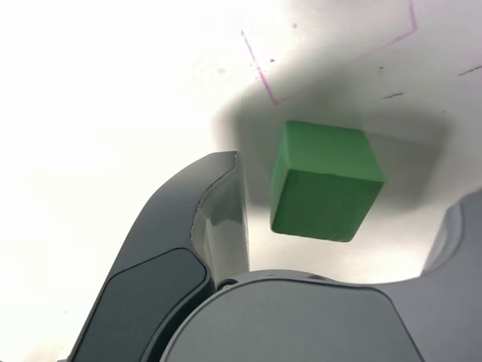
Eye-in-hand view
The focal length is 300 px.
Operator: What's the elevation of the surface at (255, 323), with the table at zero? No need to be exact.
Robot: Its height is 11 cm.
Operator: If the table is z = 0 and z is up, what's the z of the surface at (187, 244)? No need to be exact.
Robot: It's 9 cm up.
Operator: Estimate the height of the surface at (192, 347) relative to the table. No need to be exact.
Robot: Its height is 11 cm.
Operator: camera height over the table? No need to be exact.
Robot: The camera is at 13 cm.
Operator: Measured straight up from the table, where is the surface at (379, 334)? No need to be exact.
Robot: Its height is 11 cm.
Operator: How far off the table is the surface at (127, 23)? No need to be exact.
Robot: It's 0 cm up.
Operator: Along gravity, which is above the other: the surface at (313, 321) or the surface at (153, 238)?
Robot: It's the surface at (313, 321).
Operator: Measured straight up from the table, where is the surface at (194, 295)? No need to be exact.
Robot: Its height is 10 cm.
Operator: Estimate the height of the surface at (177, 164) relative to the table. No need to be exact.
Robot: Its height is 0 cm.
